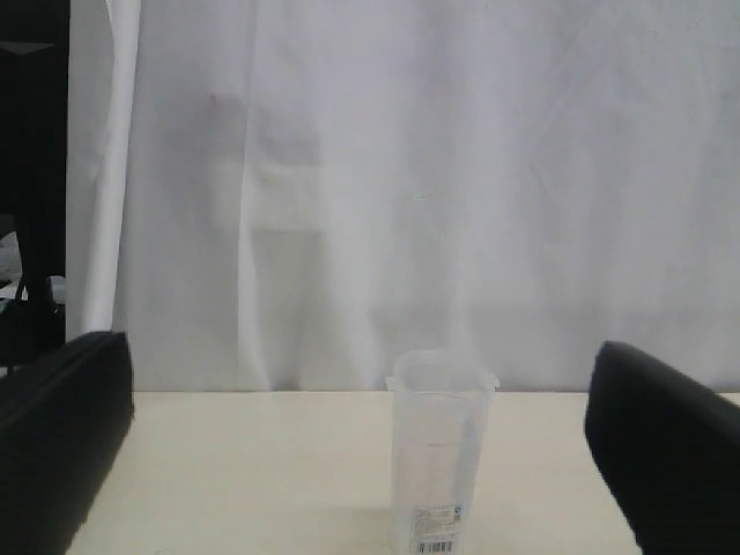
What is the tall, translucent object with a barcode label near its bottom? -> It is a clear plastic cup or container.
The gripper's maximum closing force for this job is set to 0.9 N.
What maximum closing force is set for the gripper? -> The maximum closing force is set to 0.9 N.
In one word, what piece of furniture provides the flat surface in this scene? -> Table
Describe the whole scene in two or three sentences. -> A tall, see-through plastic container with a barcode sticker stands on a pale tabletop. A whitish curtain hangs behind it, with a dark area at the far left. Two black gripper fingers reach in from the left and right edges.
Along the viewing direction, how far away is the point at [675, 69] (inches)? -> 24.5 in
